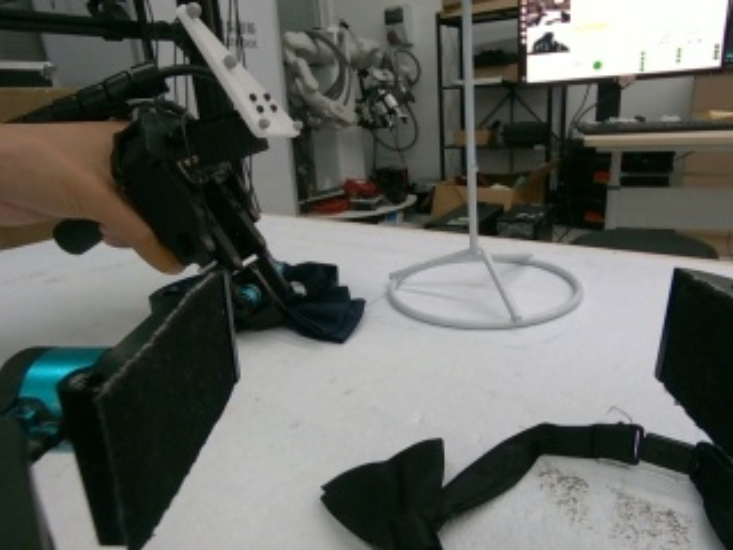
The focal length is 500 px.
Can you tell me whether the surface at (592, 269) or the surface at (266, 287) is closer to the camera? the surface at (266, 287)
Does the gap between the lens and the surface at (211, 134) exceed 10 cm? True or false? true
I'd like to know the distance between the surface at (319, 276) and the surface at (266, 287). 5.1 cm
Relative to the camera, is the surface at (154, 166) nearer than the surface at (319, 276)? True or false? true
What depth does the camera see the surface at (452, 108) at? 326.7 cm
Please report the distance between the lens and the surface at (310, 340). 30.3 cm
how far the surface at (592, 269) from the surface at (154, 166) 31.2 cm
